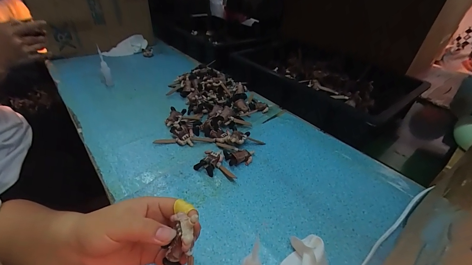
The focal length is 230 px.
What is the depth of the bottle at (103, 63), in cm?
67.9
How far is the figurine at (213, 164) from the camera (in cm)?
42.1
